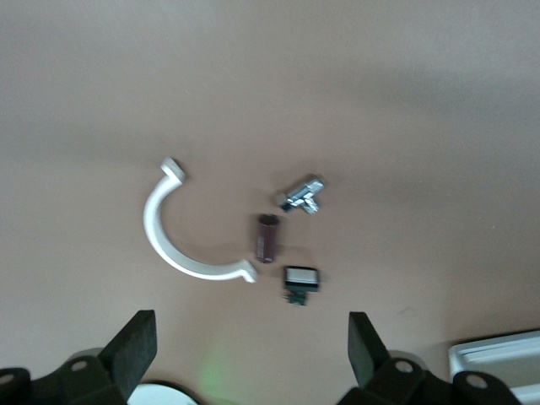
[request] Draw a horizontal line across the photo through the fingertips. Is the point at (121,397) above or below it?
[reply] below
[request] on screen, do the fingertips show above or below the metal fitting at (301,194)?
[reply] below
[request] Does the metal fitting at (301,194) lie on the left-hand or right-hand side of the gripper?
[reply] right
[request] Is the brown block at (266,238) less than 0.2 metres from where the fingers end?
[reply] nope
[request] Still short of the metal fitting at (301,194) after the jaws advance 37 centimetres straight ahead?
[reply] nope
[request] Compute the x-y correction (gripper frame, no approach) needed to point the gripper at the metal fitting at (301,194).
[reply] 0.045 metres to the right and 0.055 metres up
